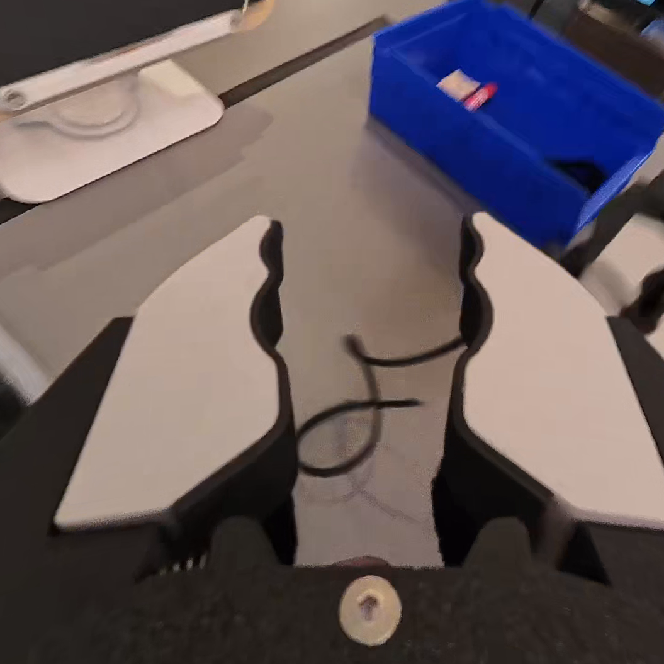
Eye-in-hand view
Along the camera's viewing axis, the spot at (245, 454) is 7.2 cm out.
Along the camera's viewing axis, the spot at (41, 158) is 48.9 cm out.
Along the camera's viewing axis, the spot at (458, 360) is 45.3 cm out.
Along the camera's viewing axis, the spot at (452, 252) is 50.7 cm out.
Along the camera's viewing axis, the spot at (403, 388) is 43.6 cm out.
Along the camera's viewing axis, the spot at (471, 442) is 7.1 cm out.
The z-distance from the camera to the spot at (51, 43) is 35.4 cm.
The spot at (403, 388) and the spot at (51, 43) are 37.2 cm apart.
